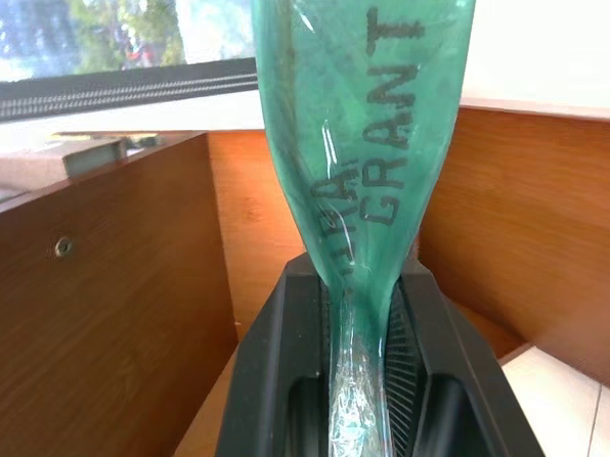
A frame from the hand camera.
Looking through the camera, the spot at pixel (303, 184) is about 7.1 cm away.
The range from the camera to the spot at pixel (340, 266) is 7.4 cm.
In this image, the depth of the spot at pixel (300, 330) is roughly 6.7 cm.
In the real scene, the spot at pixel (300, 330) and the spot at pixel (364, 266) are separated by 1.7 cm, point to point.
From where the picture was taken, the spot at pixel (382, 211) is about 7.1 cm away.
